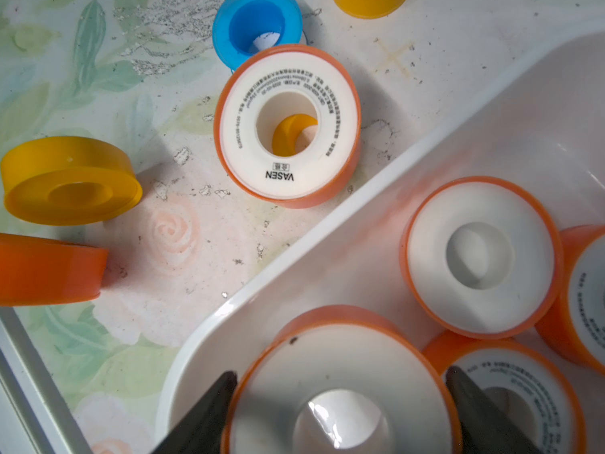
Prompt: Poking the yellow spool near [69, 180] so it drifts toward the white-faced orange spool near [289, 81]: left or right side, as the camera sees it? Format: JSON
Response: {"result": "left"}

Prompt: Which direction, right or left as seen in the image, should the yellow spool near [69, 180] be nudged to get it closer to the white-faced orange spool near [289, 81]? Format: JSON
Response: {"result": "right"}

